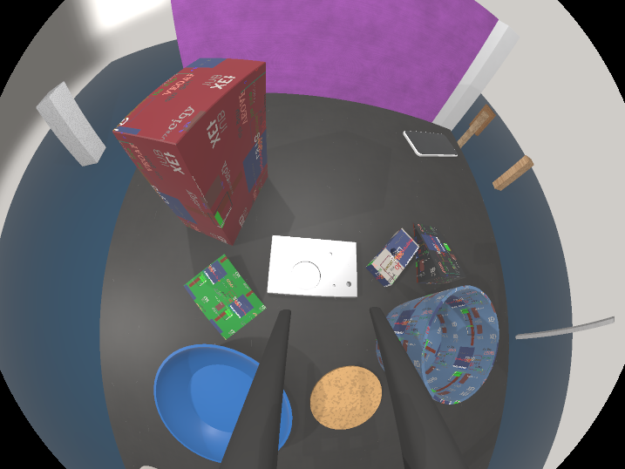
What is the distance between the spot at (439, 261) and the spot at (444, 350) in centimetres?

14.2 centimetres

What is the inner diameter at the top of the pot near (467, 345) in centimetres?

12.5 centimetres

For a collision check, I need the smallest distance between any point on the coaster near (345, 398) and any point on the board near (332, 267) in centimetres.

9.5 centimetres

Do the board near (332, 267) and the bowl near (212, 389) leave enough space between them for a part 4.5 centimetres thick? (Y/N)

Y

